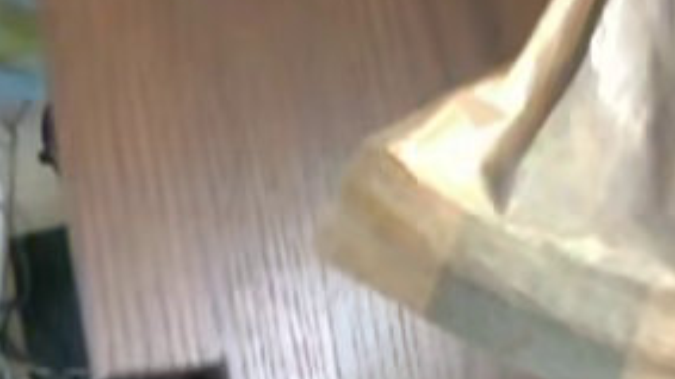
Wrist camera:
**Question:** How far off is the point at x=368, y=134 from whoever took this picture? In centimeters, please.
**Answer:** 30.6

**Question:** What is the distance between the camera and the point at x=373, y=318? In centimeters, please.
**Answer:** 30.8

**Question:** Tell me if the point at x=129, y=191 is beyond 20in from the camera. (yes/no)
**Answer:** No

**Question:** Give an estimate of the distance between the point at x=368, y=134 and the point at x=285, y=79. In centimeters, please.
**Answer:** 4.3

